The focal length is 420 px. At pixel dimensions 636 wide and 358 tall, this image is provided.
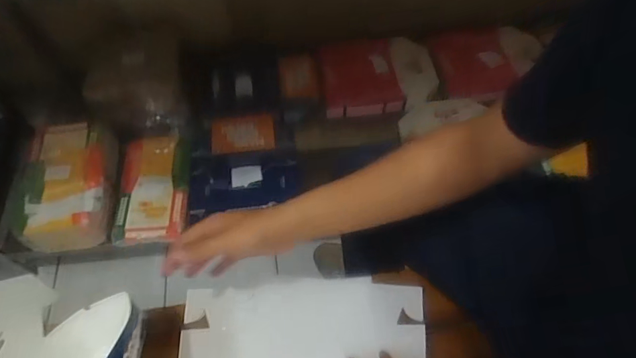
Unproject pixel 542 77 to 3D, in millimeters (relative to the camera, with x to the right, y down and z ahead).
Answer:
(227, -103, 429)

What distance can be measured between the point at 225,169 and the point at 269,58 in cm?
38.4

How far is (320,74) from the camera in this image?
1.320 metres

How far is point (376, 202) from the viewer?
50.3cm

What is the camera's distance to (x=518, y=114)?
0.455 meters

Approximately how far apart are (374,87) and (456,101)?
0.812 ft

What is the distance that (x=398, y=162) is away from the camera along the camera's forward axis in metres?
0.499

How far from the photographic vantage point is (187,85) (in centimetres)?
129.7

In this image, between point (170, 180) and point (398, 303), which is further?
point (170, 180)

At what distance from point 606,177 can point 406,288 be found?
0.304m

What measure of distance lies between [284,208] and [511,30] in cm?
117.9

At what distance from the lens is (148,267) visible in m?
1.346

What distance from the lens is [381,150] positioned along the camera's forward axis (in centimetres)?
119.3

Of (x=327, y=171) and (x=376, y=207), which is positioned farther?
(x=327, y=171)

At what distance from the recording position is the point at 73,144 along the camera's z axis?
3.859 feet

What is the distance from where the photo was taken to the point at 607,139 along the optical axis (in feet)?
1.493

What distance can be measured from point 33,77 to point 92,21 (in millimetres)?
471

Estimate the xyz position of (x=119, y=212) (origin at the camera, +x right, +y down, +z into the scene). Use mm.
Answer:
(-533, 89, 1138)

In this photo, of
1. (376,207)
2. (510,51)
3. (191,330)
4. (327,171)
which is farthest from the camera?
(510,51)

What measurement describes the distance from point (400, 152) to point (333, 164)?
0.674m

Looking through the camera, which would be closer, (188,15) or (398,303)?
(398,303)

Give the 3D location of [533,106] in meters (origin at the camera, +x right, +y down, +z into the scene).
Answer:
(0.227, -0.076, 0.448)

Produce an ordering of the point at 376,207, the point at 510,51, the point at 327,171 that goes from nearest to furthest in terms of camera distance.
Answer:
1. the point at 376,207
2. the point at 327,171
3. the point at 510,51
